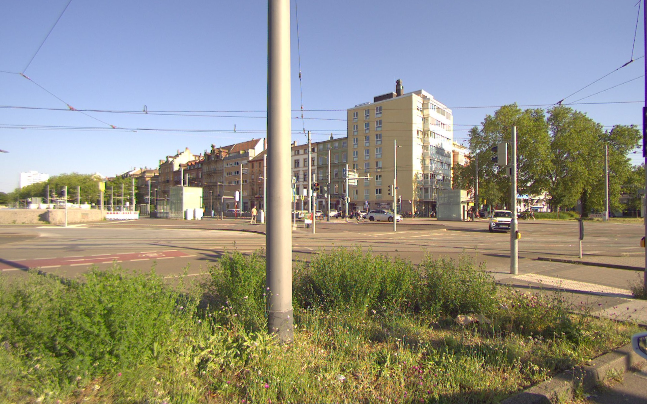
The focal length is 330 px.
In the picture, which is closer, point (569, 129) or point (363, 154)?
point (569, 129)

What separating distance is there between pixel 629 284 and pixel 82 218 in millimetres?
43679

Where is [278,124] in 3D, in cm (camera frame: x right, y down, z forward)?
(-50, -82, 353)

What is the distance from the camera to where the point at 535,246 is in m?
12.7

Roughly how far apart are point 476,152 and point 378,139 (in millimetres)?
19003

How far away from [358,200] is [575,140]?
39.2 meters

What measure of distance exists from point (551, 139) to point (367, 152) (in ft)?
113

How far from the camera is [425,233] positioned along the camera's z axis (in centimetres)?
1947

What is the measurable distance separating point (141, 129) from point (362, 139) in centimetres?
5515

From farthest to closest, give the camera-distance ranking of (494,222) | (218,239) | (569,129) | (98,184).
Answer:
(569,129) > (98,184) > (494,222) > (218,239)

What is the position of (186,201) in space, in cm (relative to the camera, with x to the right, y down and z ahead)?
(-1828, -40, 4347)

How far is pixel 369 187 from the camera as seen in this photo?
69.1 meters

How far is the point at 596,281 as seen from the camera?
677cm

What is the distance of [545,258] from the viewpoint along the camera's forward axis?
10.1 m

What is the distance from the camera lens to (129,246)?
12.7m

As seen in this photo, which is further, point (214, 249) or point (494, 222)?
point (494, 222)

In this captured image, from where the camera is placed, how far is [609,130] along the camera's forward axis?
64031 mm

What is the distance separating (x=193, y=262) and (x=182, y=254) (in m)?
1.52

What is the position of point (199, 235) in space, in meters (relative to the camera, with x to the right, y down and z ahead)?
(-6.86, 1.59, 17.96)

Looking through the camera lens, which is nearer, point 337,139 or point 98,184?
point 98,184

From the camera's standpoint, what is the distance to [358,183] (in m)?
70.9

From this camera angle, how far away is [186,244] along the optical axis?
13018 millimetres

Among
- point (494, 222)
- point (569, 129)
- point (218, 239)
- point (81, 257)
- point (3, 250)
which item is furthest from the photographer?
point (569, 129)
